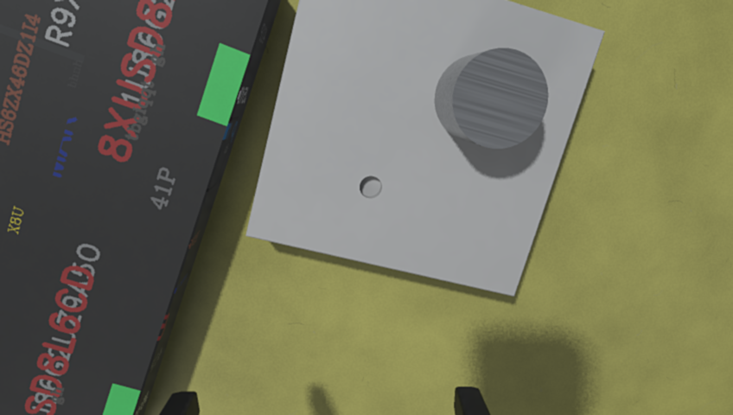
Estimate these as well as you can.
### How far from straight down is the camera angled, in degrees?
14

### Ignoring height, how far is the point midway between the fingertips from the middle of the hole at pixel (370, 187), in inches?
2.1

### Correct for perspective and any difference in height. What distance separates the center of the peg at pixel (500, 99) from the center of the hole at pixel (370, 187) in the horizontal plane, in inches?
2.1

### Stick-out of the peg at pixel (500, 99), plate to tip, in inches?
1.1

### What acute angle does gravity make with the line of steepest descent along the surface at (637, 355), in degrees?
90

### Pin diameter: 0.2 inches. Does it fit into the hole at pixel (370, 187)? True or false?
true

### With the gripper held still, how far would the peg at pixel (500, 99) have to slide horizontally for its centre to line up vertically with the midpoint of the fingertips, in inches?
4.1

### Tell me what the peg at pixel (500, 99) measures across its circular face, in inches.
1.3

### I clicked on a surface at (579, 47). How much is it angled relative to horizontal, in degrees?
0

